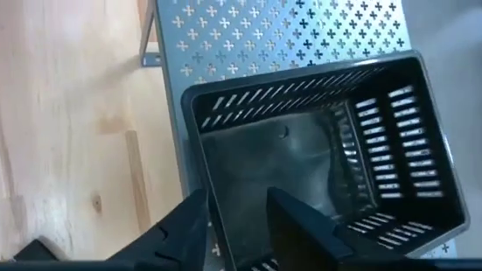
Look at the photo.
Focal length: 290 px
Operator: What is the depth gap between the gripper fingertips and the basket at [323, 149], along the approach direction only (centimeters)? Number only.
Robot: 10.5
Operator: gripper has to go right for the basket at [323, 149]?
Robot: Yes
